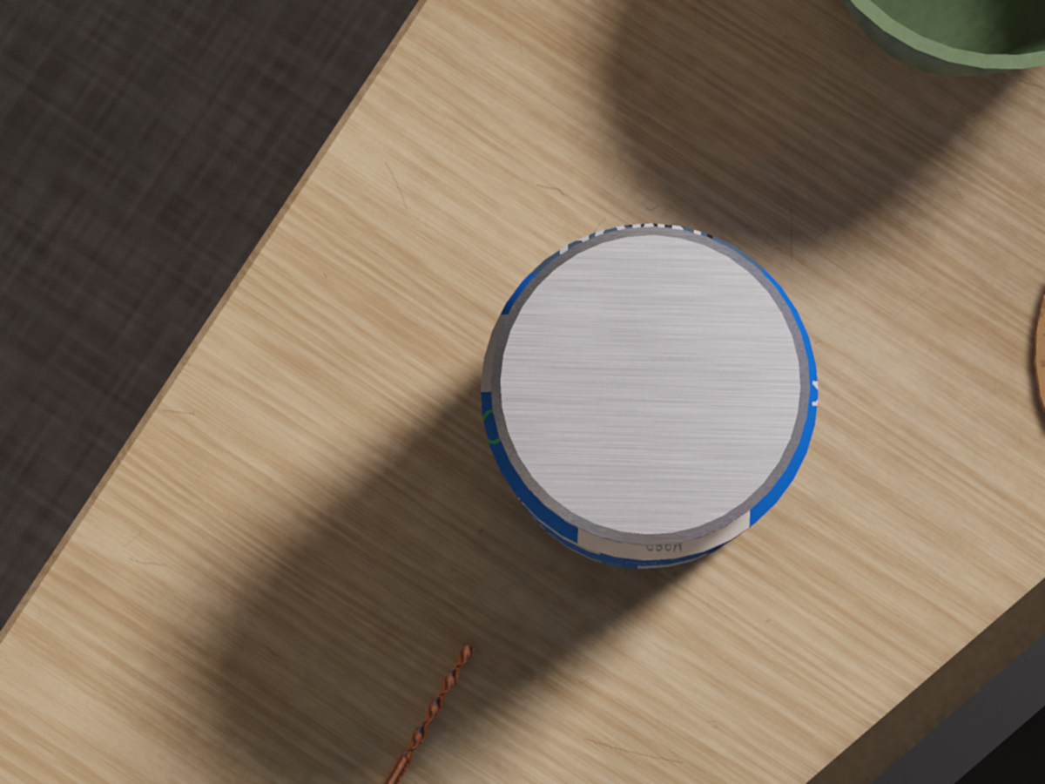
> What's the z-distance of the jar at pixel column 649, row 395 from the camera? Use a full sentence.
The jar at pixel column 649, row 395 lies at roughly 26.5 inches from the camera.
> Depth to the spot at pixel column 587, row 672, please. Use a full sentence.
The image puts the spot at pixel column 587, row 672 at a depth of 31.7 inches.
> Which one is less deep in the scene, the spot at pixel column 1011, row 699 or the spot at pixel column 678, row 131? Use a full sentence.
For the spot at pixel column 1011, row 699 versus the spot at pixel column 678, row 131, closer to the camera is the spot at pixel column 1011, row 699.
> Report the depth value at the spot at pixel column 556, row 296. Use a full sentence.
The spot at pixel column 556, row 296 has a depth from the camera of 26.6 inches.
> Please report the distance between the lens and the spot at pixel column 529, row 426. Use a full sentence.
The depth of the spot at pixel column 529, row 426 is 26.5 inches.
